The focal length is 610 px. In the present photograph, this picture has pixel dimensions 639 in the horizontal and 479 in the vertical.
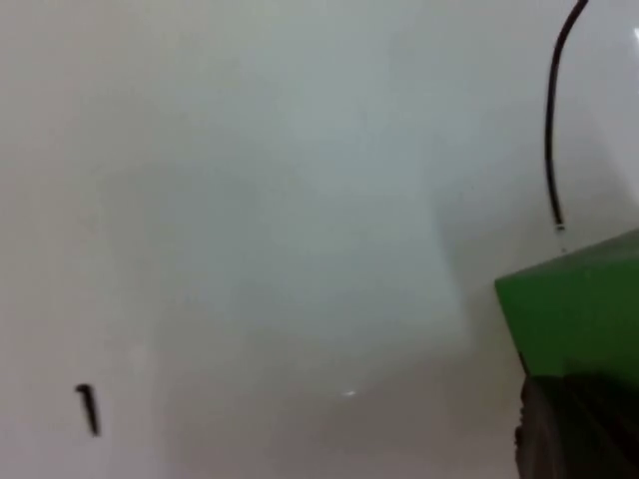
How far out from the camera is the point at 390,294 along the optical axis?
5.45 inches

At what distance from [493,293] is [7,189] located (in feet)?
0.352

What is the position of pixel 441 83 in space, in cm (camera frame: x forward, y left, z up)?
(15.0, -2.9, 4.1)

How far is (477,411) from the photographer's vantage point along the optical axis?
0.139 metres

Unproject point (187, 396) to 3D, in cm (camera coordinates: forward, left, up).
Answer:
(12.4, 2.8, -3.0)

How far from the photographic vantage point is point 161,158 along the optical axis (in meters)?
0.130

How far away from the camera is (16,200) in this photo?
0.401ft

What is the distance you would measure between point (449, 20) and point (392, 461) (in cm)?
10.6

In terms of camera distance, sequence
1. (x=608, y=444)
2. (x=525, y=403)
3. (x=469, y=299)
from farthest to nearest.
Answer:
(x=469, y=299), (x=525, y=403), (x=608, y=444)

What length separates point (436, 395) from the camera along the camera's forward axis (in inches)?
5.41

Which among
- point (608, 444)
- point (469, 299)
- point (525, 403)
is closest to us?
point (608, 444)

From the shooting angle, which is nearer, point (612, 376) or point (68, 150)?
point (612, 376)

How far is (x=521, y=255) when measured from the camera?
14.8cm

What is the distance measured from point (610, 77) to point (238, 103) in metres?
0.099

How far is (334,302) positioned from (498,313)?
4.0 cm

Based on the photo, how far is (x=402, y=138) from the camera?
5.71 inches

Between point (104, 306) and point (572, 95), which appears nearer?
point (104, 306)

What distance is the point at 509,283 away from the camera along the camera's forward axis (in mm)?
137

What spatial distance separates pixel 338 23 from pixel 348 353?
0.253 feet

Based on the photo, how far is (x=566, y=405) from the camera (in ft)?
0.337

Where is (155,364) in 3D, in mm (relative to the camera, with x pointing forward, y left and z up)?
(124, 34, -23)

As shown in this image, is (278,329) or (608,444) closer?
(608,444)

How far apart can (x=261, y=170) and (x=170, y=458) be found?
6.3cm
